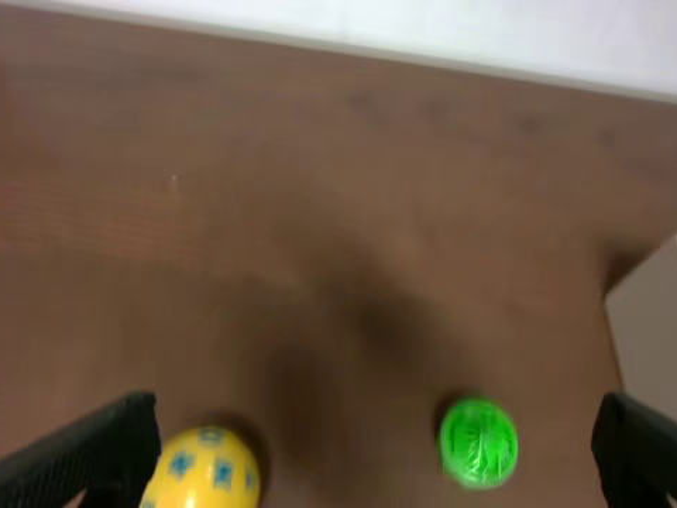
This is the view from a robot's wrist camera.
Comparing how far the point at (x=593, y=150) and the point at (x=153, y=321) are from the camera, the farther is the point at (x=593, y=150).
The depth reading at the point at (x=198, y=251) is 40 cm.
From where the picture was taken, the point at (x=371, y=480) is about 30 cm away.
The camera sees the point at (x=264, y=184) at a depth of 44 cm.
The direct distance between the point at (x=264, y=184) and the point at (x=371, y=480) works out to 27 cm.
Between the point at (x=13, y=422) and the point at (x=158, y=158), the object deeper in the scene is the point at (x=158, y=158).
